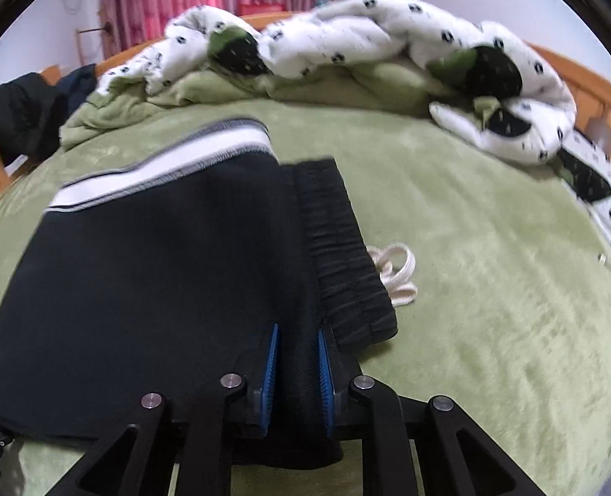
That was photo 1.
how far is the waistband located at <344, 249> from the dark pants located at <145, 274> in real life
About 11.9 centimetres.
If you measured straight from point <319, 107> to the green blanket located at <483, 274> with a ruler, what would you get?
About 45.2 centimetres.
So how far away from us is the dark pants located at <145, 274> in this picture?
About 13.7 centimetres.
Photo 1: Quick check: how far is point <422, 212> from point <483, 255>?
About 7.3 centimetres.
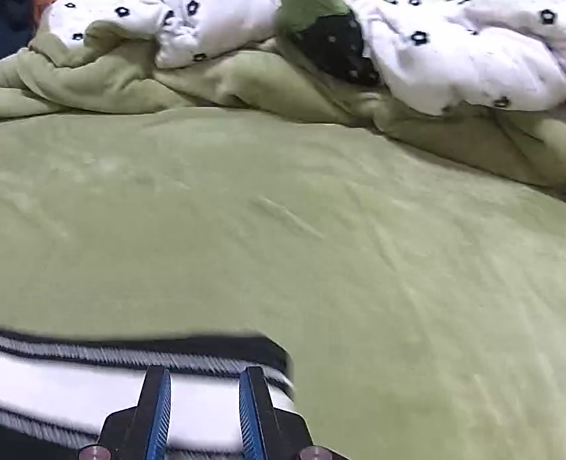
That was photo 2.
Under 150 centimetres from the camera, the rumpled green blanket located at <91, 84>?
Yes.
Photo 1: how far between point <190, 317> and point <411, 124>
About 48.9 centimetres.
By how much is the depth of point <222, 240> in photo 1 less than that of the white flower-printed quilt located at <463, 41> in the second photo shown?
31.7 centimetres.
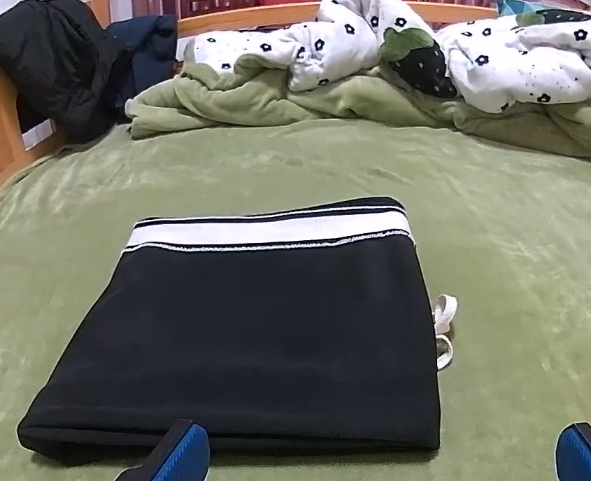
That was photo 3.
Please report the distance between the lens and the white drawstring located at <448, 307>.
About 34.0 centimetres.
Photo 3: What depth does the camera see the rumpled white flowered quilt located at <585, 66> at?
About 61.4 centimetres.
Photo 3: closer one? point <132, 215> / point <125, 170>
Point <132, 215>.
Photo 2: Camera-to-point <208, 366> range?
About 17.1 centimetres.
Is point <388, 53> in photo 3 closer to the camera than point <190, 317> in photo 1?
No.
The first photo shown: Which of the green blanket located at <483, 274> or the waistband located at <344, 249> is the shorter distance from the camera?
The waistband.
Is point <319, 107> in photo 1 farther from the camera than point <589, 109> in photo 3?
No.
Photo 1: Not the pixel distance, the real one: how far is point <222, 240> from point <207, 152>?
About 8.2 centimetres.
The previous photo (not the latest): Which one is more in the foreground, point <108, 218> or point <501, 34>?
Point <108, 218>.
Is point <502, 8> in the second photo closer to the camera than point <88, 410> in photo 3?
No.
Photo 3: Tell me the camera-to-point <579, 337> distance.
About 32.3 centimetres.
